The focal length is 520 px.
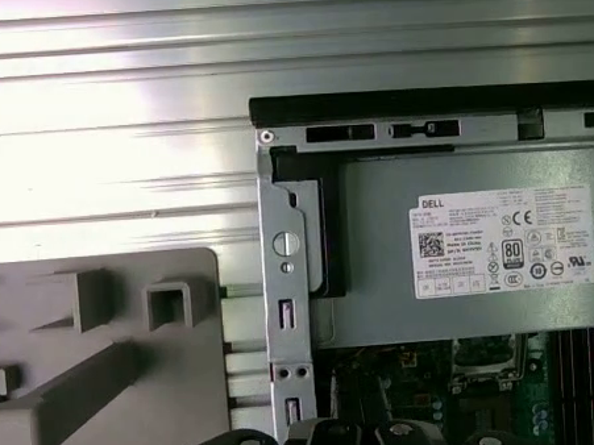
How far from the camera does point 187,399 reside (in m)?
0.37

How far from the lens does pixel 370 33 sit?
370mm

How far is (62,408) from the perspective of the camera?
0.850 feet

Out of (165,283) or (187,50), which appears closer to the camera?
(165,283)

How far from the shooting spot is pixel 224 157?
376mm

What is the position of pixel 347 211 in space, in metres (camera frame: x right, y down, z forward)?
(0.021, -0.005, 0.213)

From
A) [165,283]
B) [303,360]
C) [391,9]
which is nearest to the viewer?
[303,360]

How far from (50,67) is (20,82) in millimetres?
24

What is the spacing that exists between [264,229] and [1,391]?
0.27m

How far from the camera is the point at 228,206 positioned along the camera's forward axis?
1.233 ft

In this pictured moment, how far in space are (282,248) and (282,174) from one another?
0.093 feet

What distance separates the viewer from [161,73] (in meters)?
0.38

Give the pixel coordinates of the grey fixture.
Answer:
[74, 352]

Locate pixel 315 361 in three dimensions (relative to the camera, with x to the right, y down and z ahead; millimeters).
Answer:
(7, 55, 207)

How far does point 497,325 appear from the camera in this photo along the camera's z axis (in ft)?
0.70

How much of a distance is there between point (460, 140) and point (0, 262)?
1.090 ft

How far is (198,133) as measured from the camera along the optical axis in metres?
0.38
